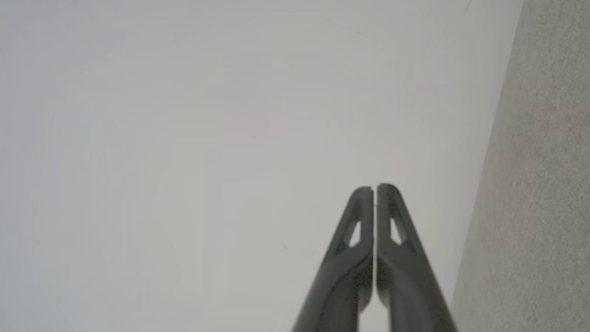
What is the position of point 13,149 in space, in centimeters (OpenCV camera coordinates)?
(-42.8, -2.8, 65.1)

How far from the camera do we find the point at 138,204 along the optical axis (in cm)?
68.1

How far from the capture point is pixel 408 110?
1.782 ft

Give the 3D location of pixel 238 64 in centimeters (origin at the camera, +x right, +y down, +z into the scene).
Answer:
(-7.9, -14.5, 54.7)

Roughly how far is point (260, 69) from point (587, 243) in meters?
0.45

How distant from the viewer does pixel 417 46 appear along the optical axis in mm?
500

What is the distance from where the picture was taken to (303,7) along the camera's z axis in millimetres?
497

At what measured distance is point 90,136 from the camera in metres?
0.63

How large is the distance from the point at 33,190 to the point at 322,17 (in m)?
0.55

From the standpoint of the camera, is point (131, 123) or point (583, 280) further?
point (131, 123)

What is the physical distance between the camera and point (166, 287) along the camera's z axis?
2.514ft

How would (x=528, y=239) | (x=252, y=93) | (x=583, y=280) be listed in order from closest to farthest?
(x=583, y=280), (x=528, y=239), (x=252, y=93)

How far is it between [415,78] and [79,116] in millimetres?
504

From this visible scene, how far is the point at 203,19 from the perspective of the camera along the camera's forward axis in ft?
1.72

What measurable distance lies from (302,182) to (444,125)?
24.6 centimetres

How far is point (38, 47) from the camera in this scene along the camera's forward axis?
0.57 metres

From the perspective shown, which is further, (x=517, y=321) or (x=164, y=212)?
(x=164, y=212)

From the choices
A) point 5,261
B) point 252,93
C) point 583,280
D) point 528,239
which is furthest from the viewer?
point 5,261

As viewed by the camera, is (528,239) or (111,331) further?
(111,331)

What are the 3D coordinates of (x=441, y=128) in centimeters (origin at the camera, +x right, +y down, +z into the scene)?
(22.6, -5.7, 54.9)

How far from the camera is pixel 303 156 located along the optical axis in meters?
0.60

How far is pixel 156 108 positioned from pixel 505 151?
48.9 cm

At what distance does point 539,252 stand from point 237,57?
44.6 centimetres
